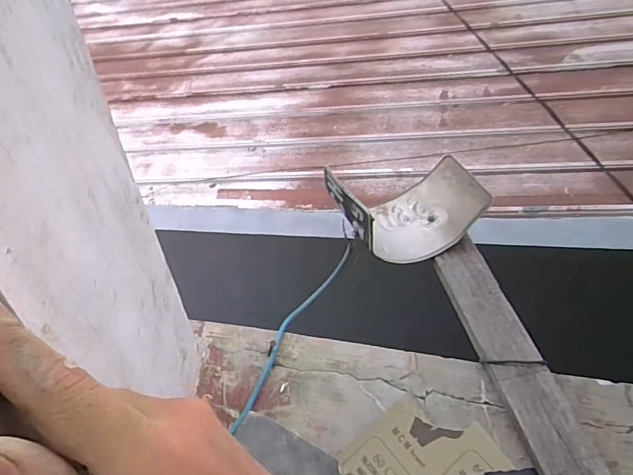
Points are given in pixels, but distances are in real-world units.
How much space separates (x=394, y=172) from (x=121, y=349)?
1881mm

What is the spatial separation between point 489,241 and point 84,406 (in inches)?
68.86

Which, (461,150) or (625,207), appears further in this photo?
(461,150)

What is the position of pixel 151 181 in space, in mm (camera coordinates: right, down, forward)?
(-822, -279, 2262)

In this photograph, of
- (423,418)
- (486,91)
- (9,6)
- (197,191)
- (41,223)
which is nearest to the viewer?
(9,6)

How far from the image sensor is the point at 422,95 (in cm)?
258.0

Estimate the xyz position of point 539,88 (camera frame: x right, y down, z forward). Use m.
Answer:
(1.062, -0.712, 2.298)

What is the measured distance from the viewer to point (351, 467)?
45.0 centimetres

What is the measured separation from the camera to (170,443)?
5.23 inches

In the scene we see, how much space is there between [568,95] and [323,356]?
2243 mm

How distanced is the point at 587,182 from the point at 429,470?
1720 mm

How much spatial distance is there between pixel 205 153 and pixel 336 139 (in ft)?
2.20

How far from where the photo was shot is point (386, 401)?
1.596ft

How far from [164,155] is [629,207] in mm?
1997

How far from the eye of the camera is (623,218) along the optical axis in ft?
5.31

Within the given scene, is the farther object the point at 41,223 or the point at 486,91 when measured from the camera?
the point at 486,91

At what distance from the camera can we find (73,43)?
21.6 centimetres

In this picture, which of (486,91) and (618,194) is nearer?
(618,194)

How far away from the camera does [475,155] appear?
2167 millimetres

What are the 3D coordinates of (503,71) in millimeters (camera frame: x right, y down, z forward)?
(938, -839, 2415)

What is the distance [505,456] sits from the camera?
0.47 metres

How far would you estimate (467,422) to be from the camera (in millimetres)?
481

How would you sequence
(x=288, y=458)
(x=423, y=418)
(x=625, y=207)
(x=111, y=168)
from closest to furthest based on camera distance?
(x=111, y=168)
(x=288, y=458)
(x=423, y=418)
(x=625, y=207)
